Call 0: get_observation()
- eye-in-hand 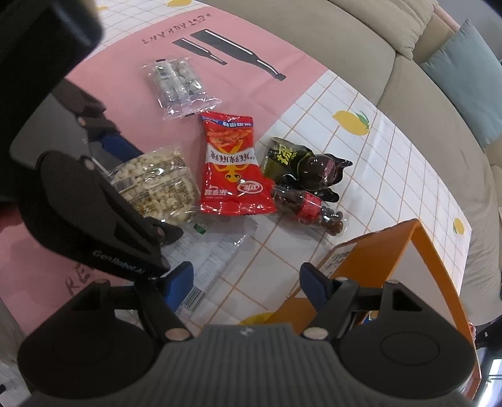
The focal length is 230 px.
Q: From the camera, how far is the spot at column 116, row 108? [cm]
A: 22.3 cm
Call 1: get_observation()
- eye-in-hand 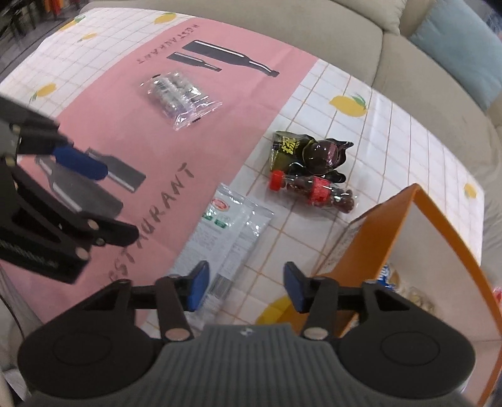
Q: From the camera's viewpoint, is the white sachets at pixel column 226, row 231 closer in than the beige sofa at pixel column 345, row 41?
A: Yes
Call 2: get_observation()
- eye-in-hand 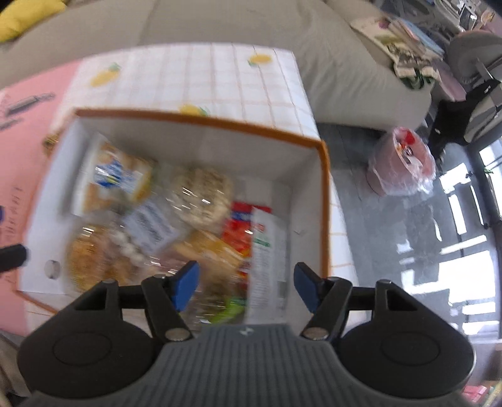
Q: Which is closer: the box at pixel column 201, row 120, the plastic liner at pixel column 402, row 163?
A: The box
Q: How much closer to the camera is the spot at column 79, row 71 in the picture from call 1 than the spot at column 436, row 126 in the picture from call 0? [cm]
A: 14.7 cm
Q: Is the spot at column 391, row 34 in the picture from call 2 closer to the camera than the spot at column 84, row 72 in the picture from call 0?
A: No
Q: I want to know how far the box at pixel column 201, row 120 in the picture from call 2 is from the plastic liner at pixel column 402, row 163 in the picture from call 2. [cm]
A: 69.4 cm
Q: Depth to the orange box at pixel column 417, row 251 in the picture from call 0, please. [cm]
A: 14.4 cm
